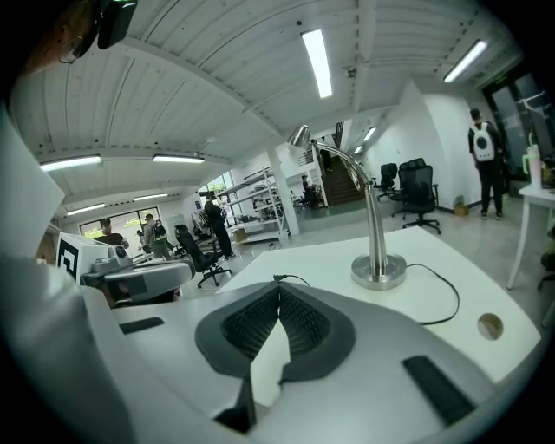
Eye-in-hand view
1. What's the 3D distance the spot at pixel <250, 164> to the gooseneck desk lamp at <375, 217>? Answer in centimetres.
515
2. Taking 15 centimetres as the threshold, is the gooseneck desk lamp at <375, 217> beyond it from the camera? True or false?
True
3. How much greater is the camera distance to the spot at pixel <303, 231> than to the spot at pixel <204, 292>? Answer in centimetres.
182
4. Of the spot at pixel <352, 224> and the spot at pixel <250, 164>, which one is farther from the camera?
spot at pixel <250, 164>
